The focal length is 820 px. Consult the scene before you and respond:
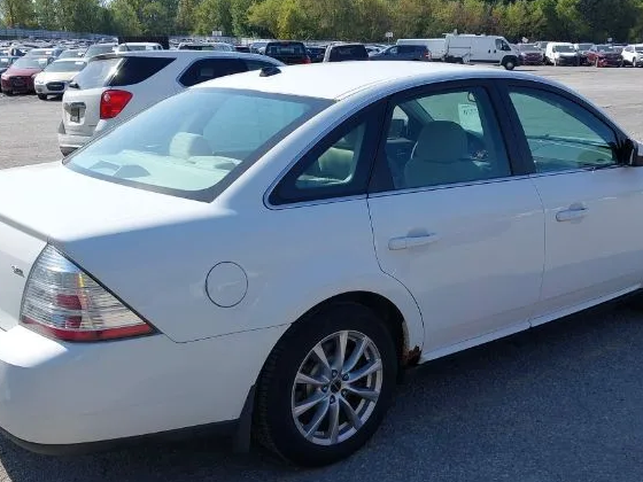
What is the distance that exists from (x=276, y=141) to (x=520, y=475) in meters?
1.76

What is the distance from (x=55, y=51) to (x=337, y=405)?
37295 millimetres

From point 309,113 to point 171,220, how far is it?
36.3 inches

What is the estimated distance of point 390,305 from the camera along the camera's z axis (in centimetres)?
364

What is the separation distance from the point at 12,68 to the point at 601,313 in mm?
30251

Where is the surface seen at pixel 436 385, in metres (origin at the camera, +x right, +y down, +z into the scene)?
(0.62, 0.77, 4.36)

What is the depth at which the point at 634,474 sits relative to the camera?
3.44 m

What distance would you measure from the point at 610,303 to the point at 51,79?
2560 centimetres

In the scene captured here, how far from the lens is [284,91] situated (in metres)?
3.99

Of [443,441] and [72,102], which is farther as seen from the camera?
[72,102]

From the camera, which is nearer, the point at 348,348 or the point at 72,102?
the point at 348,348

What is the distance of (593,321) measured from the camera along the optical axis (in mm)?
5285

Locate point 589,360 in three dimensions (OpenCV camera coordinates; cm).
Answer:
(153, 69, 465)

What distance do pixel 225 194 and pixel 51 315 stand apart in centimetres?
81

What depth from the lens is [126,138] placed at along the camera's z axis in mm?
4160

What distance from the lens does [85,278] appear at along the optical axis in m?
2.85

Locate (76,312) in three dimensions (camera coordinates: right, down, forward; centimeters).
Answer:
(-86, 25, 285)

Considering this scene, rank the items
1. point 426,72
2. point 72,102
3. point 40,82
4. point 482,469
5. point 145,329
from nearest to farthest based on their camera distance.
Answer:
point 145,329 < point 482,469 < point 426,72 < point 72,102 < point 40,82

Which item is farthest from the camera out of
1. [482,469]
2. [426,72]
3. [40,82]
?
[40,82]

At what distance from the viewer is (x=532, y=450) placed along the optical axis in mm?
3649

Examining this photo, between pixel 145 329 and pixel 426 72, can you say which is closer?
pixel 145 329

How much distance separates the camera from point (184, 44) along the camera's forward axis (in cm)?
3224

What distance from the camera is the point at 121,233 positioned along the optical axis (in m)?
2.95
